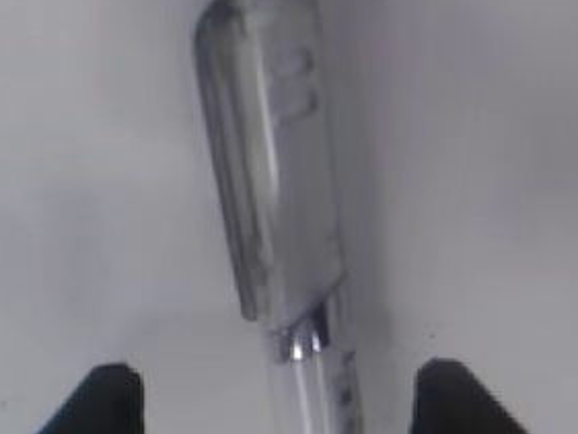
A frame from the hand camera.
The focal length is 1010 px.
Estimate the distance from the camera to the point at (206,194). 134 mm.
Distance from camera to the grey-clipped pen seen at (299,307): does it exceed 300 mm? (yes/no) No.
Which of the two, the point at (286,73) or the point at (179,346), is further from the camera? The point at (179,346).
